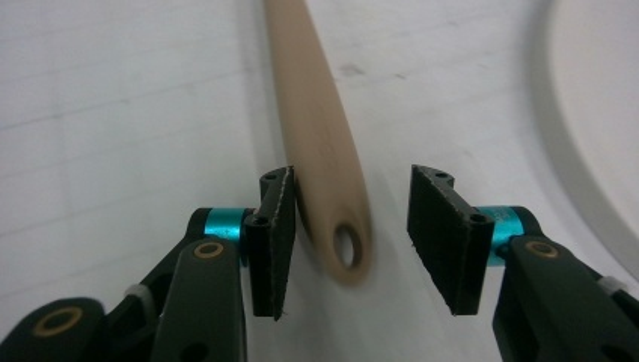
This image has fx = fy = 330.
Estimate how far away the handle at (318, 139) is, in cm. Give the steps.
Physical span ≈ 2.1 cm
Edges: (286, 149), (349, 131)
Apparent span = √((349 - 286)² + (149 - 131)²) = 66 px
Distance from the camera = focal length × physical span / apparent span = 330 × 2.1 / 66 = 10.5 cm
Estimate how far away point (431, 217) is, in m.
0.08
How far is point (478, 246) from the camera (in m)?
0.07
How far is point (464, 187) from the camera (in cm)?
12.4
